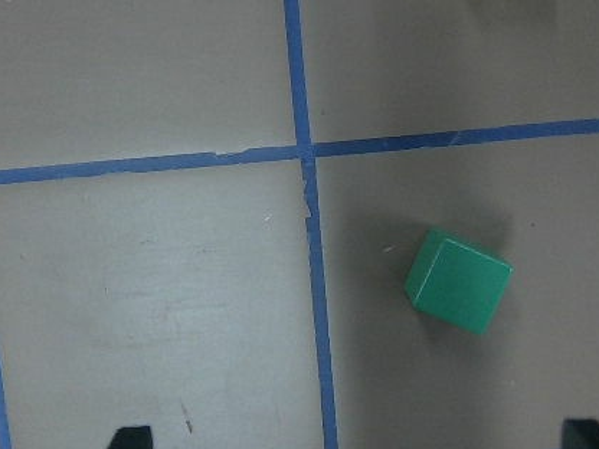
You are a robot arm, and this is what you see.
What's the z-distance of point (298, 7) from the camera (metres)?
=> 0.440 m
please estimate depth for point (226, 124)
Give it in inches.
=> 18.1 in
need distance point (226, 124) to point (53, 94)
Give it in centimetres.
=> 11.9 cm
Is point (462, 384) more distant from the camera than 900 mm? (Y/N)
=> N
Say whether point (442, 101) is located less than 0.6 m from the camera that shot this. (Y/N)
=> Y
